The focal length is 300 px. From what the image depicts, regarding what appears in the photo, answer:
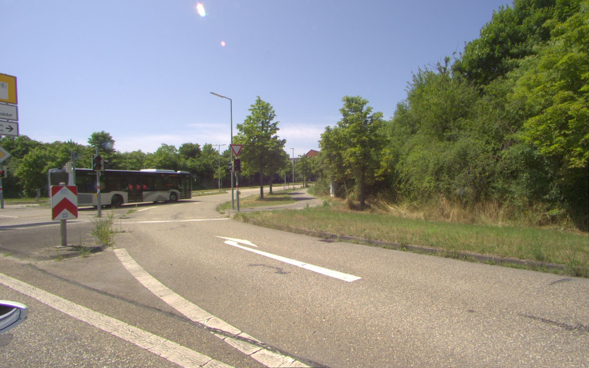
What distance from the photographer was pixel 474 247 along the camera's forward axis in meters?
6.65

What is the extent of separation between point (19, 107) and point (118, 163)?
1682 inches

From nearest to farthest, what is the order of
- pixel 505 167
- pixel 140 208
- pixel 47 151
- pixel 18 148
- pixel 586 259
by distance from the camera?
pixel 586 259, pixel 505 167, pixel 140 208, pixel 47 151, pixel 18 148

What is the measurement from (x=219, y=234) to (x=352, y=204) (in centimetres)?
1038

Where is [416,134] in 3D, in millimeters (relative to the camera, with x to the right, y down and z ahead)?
(9368, -4073, 23257)

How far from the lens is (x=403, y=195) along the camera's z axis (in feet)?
52.9

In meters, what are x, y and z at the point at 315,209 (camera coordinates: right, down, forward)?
(1.17, 1.10, 17.00)

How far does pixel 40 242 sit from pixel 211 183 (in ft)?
228

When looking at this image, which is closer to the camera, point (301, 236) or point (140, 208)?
point (301, 236)

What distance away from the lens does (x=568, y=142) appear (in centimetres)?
941

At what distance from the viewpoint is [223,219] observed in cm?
1458

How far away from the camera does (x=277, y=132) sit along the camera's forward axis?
27.4 meters

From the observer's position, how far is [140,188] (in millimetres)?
26061

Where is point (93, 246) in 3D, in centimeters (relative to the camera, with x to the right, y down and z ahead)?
(-472, 128, 706)

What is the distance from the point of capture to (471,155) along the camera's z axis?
12.8 meters

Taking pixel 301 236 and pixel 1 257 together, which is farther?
pixel 301 236

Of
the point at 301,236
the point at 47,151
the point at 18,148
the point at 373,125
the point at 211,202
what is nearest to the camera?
the point at 301,236

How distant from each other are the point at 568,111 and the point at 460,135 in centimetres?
649

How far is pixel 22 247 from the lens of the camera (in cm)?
709

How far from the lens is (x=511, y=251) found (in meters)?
6.20

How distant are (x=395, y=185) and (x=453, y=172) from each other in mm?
3833

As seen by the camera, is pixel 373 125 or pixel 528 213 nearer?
pixel 528 213

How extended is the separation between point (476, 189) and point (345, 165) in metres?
6.61
